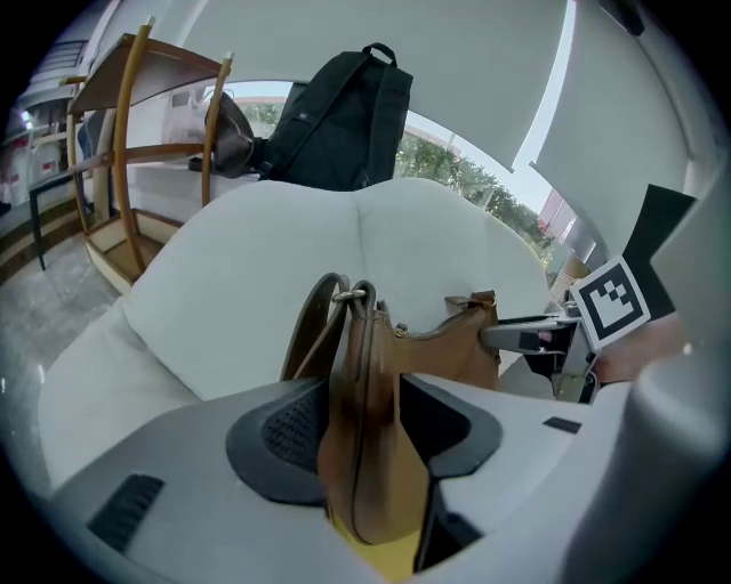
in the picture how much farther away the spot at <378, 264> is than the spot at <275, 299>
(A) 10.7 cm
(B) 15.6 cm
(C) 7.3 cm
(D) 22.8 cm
C
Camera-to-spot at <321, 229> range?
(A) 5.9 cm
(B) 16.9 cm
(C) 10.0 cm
B
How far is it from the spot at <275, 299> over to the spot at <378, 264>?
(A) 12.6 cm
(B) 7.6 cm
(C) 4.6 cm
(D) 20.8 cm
A
